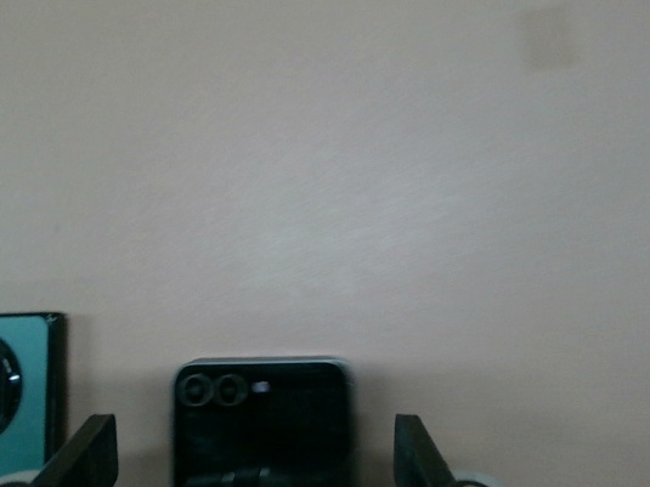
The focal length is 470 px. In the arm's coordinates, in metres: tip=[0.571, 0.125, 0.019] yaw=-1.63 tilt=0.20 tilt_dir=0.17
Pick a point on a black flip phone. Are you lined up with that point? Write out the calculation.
Black flip phone: at (264, 431)
Where the gripper would land: (260, 415)
Offset right in the picture ≈ 0.001 m
Offset up in the picture ≈ -0.007 m
Picture right, in the arm's axes = (cos(yaw), sin(yaw)) = (cos(-1.63), sin(-1.63)) = (-0.059, -0.998)
Picture up, in the arm's axes = (-sin(yaw), cos(yaw)) = (0.998, -0.059)
Move = offset right × picture right + offset up × picture up = 0.001 × (-0.059, -0.998) + (-0.007) × (0.998, -0.059) = (-0.007, -0.001) m
New position = tip + move = (0.571, 0.125) + (-0.007, -0.001) = (0.564, 0.124) m
Length of the move = √((-0.007)² + (-0.001)²) = 0.007 m
Lined up (within 0.02 m)? 0.007 < 0.02, so yes
